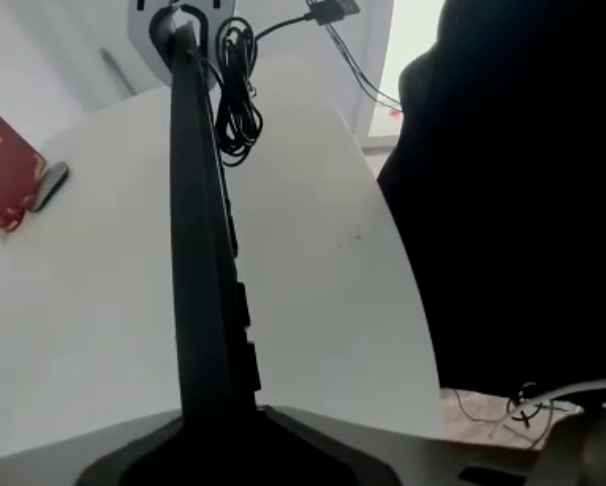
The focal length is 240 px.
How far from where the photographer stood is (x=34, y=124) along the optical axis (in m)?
0.316

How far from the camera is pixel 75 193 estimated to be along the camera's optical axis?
0.266m

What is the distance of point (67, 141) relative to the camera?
340 millimetres

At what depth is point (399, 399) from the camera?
0.180 metres

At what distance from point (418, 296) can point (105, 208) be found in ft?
1.261

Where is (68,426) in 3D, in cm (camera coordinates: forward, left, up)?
(12.0, 22.8, -18.8)

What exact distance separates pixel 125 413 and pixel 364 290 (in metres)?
0.254

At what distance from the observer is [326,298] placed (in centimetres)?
21.6

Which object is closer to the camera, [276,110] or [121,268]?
[121,268]

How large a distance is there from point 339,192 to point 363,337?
153 mm

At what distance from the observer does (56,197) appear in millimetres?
264

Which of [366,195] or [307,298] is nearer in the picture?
[307,298]

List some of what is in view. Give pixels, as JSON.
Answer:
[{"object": "keyboard", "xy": [198, 243]}]

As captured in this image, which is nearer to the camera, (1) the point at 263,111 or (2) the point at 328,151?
(2) the point at 328,151

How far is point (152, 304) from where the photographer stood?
0.647 ft

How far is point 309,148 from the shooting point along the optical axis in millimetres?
308

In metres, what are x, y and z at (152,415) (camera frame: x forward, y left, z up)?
(0.136, 0.115, -0.141)

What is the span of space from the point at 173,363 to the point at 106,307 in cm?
10.4
